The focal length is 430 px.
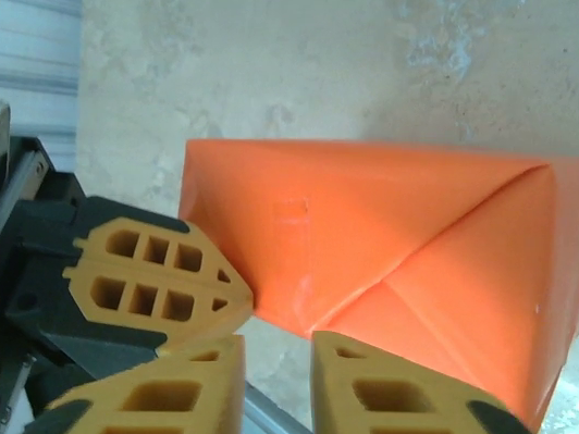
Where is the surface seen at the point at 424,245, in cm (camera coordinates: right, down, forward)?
(3.6, 0.7, 11.5)

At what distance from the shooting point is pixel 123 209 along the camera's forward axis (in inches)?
6.16

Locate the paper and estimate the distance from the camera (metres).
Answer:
(399, 222), 0.120 metres

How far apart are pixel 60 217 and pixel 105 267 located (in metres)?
0.024

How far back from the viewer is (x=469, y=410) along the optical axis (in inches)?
2.50

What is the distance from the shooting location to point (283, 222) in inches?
5.93

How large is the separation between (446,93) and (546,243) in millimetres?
181

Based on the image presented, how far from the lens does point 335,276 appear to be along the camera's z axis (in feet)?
0.449

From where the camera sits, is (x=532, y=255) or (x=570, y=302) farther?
(x=570, y=302)

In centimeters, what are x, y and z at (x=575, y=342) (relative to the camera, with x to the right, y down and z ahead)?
(15.1, 6.6, 23.2)

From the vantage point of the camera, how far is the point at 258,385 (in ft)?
1.321

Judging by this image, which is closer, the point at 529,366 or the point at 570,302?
the point at 529,366

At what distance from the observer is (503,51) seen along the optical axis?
0.238 metres

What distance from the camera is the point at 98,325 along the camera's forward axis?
0.433ft

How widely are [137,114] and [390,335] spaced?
1.485ft

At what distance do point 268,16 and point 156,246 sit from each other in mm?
264

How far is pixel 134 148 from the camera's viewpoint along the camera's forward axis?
1.677ft

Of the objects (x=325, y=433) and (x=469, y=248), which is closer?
(x=325, y=433)
